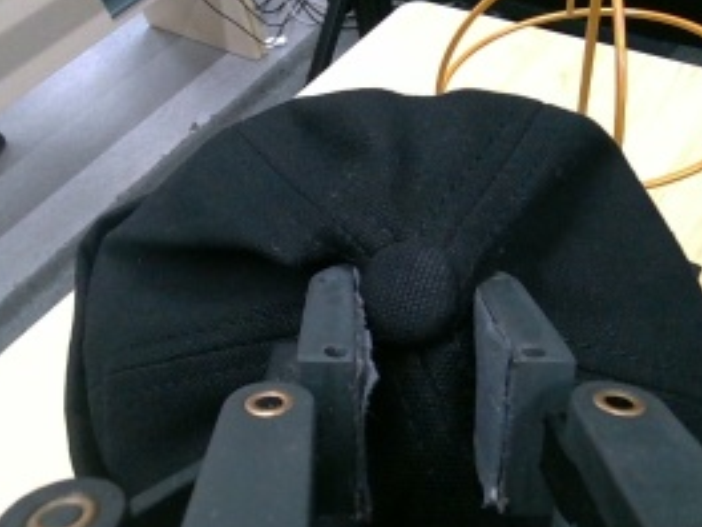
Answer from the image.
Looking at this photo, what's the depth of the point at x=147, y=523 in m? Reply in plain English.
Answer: Somewhere near 0.064 metres.
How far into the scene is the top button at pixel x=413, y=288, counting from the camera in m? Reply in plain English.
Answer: Estimated at 0.101 metres.
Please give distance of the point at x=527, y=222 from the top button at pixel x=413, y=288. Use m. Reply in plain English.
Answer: approx 0.034 metres
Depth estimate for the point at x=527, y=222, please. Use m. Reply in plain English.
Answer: Estimated at 0.119 metres.
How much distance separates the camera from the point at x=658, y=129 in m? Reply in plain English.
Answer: Depth: 0.521 metres.
